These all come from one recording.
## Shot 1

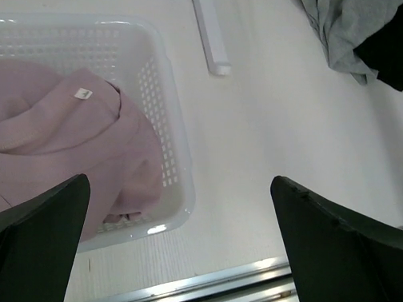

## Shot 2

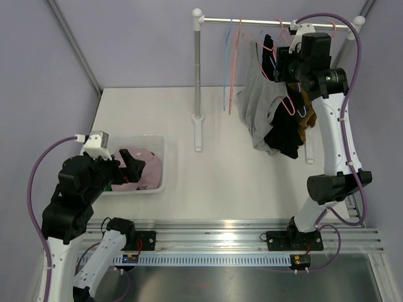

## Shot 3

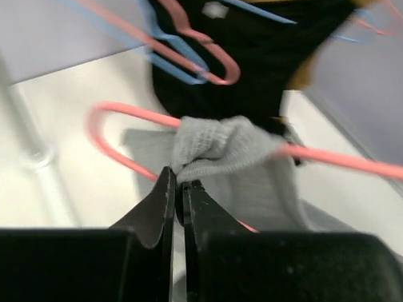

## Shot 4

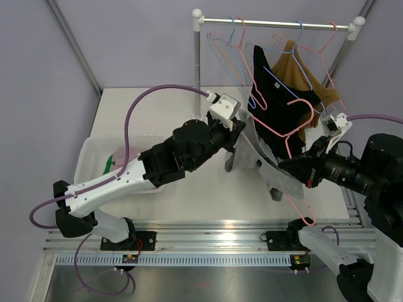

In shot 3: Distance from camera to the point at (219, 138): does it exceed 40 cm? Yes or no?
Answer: No.
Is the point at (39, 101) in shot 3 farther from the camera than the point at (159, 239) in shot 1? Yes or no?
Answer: Yes.
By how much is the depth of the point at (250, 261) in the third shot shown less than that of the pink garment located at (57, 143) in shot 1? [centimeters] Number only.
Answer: 24.4
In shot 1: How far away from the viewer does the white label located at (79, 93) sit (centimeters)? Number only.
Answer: 31.5
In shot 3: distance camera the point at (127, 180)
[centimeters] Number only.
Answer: 57.8
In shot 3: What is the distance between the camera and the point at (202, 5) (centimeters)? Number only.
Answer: 42.5
